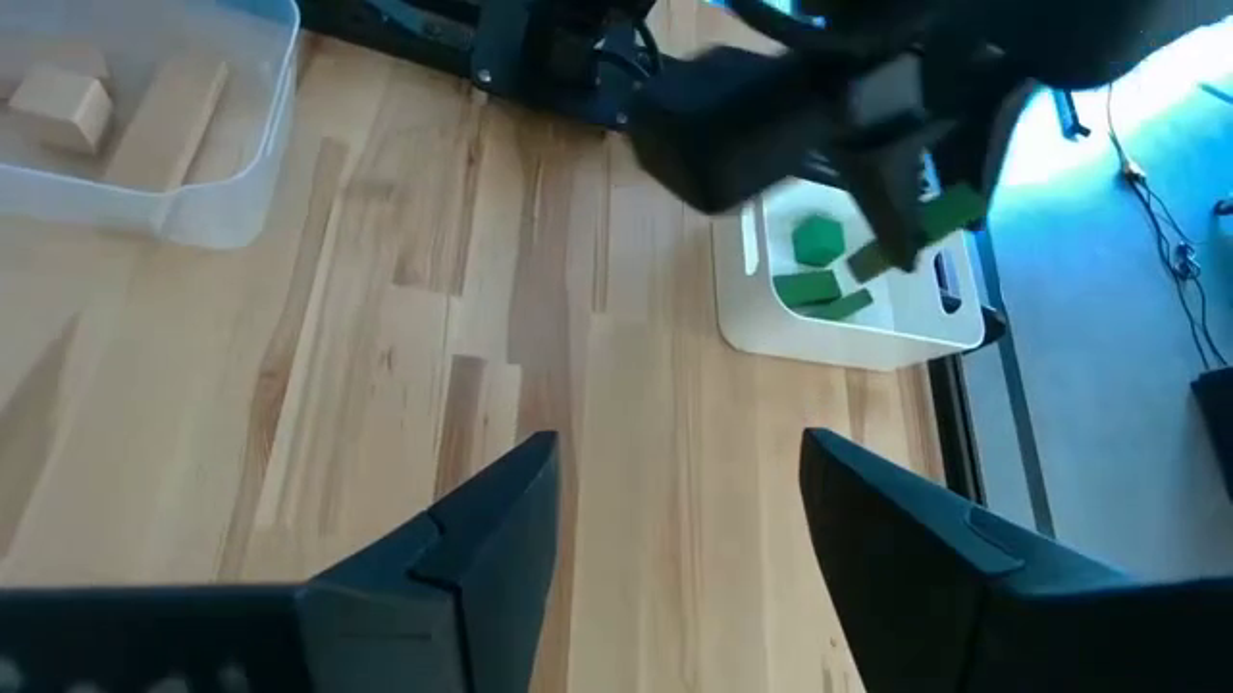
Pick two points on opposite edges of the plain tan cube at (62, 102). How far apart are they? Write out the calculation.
True size: about 4.1 cm
Edge pixels: (49, 145), (71, 73)
Size in the image = sqrt((71 - 49)^2 + (145 - 73)^2) = 75 px
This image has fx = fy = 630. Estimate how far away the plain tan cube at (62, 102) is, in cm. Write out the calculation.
Depth = focal length * true size / size in the image = 630 * 4.1 / 75 = 34.4 cm
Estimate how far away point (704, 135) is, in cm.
17.0
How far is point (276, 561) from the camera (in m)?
0.321
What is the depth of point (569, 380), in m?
0.421
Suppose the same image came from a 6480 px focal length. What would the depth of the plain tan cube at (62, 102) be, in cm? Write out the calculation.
Depth = focal length * true size / size in the image = 6480 * 4.1 / 75 = 354.2 cm
